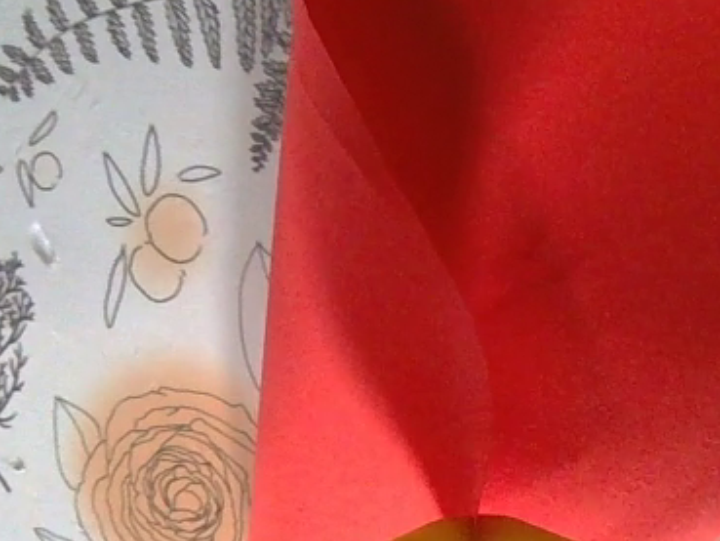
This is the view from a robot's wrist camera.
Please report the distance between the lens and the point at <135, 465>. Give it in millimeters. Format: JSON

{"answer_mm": 131}

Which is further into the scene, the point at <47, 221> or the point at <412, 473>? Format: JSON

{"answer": "point at <47, 221>"}

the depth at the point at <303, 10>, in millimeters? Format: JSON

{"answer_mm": 96}

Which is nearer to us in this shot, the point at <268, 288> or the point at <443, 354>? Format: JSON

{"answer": "point at <443, 354>"}

